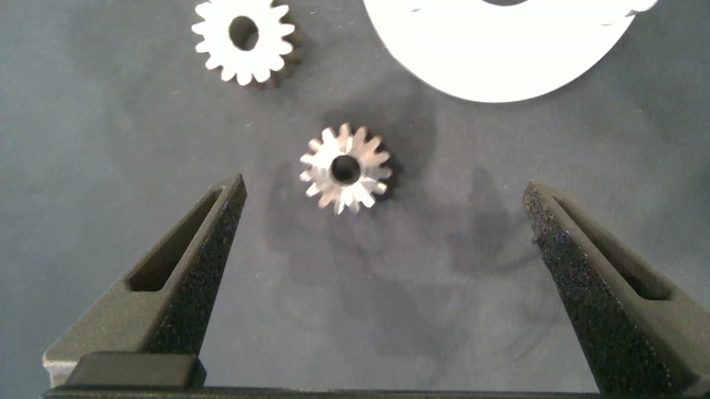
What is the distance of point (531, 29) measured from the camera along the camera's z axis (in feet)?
0.554

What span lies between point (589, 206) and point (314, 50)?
17.2 centimetres

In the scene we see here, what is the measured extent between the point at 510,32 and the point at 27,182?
0.867 feet

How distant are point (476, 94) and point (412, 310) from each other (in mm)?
127

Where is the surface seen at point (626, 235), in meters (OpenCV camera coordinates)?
(0.155, 0.021, 0.204)

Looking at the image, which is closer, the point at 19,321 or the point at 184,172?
the point at 184,172

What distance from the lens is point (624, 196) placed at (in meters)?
0.199

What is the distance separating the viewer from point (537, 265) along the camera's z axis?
0.208m

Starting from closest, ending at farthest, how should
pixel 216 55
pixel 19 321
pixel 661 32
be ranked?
pixel 216 55, pixel 661 32, pixel 19 321

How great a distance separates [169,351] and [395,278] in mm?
151

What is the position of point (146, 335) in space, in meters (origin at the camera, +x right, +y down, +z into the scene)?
(-0.039, 0.025, 0.067)

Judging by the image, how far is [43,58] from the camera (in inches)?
7.09

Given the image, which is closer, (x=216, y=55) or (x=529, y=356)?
(x=216, y=55)

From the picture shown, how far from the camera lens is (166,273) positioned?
3.41 inches

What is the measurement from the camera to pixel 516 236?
204 mm

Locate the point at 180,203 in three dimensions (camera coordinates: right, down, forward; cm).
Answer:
(-9.6, 0.2, 19.8)

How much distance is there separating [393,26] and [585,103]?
0.356 feet

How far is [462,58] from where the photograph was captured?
0.173 metres

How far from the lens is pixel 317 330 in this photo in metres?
0.217

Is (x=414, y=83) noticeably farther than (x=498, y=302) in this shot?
No

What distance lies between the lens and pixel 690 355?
0.214 feet

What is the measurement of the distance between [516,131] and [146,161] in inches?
7.79

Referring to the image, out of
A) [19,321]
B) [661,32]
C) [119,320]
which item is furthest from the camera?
[19,321]
